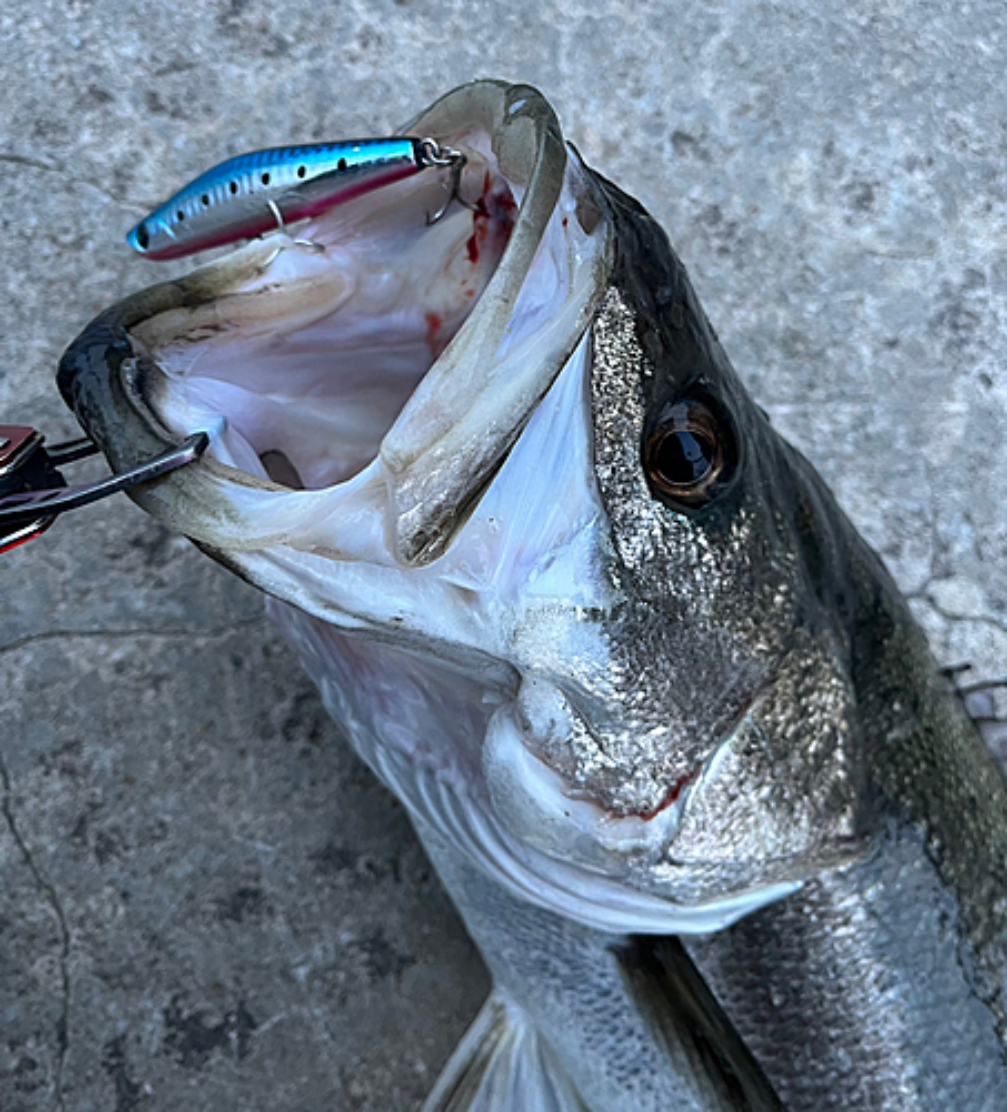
Prompt: Is it more than 0.8 m from the camera to the fishing lure @ (x=283, y=190)?
Response: no

Prompt: how far away is the fishing lure @ (x=283, y=190) from the spot at pixel (x=950, y=781)
Use m. Round it. Tell me briefly.
Response: 0.24 m

Prompt: the depth at the spot at pixel (x=472, y=139) (m)? Round it. Tell me briefly.
Response: About 0.39 m from the camera.

